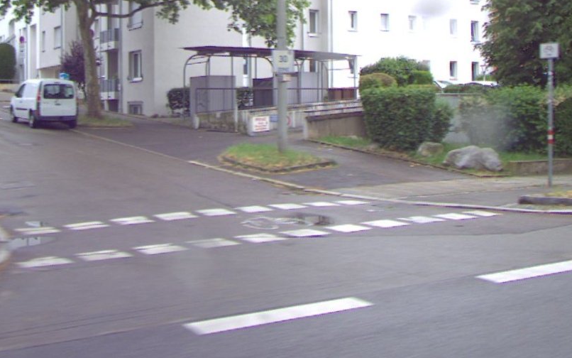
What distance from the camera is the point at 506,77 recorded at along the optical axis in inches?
966

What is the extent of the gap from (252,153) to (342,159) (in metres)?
2.23

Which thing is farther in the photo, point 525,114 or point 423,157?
point 525,114

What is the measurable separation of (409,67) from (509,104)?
54.6 feet

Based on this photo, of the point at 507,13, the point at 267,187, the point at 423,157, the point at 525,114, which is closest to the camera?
the point at 267,187

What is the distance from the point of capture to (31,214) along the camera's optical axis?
10.4 meters

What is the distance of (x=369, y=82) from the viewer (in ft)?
72.9

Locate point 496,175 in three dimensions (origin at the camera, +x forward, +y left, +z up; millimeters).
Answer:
(16222, -4616, 120)

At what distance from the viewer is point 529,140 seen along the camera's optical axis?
20228 millimetres

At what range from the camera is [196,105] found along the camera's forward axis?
29.4 meters

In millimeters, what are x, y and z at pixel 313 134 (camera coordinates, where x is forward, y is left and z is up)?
(21714, -799, 1323)

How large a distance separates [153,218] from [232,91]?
19.9m

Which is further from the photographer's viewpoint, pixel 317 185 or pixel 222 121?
pixel 222 121

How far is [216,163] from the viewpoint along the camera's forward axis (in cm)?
1712

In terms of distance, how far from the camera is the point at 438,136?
69.7 ft

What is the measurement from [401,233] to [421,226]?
59 cm

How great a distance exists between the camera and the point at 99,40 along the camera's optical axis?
37.9 m

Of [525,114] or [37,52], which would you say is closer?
[525,114]

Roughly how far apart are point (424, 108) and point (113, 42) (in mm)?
22439

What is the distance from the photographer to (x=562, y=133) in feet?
64.1

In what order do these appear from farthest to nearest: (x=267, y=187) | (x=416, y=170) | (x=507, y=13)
(x=507, y=13) > (x=416, y=170) > (x=267, y=187)

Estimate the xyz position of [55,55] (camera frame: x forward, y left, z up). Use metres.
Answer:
(46.51, 15.99, 8.16)

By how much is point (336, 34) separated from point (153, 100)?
42.3ft
